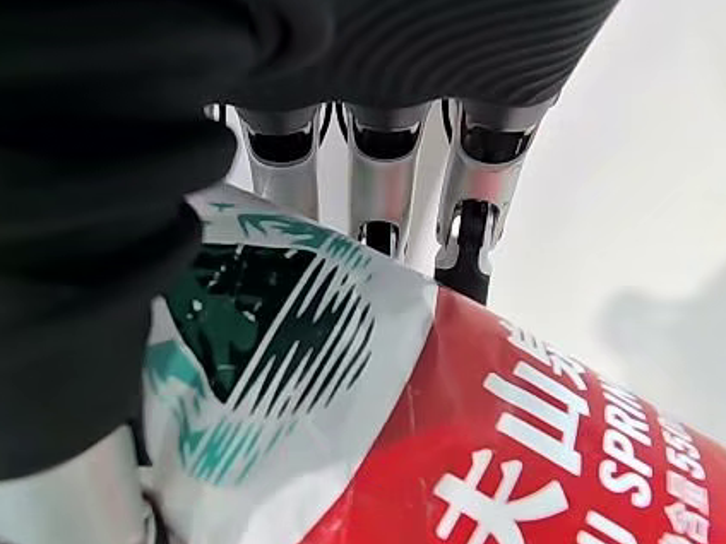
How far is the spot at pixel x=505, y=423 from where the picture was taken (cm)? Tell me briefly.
Around 8.8 centimeters.

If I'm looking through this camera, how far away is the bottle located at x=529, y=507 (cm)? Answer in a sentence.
The bottle located at x=529, y=507 sits about 8.1 centimeters away.

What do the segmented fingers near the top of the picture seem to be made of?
They seem to be made of silvery metal with some black parts.

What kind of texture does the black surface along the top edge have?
Fine, wavy ridges

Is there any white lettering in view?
Yes, there is.

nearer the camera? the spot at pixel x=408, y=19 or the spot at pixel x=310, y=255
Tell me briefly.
Should be the spot at pixel x=408, y=19.

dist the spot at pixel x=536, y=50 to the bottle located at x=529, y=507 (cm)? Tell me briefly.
Around 6.9 centimeters, point to point.

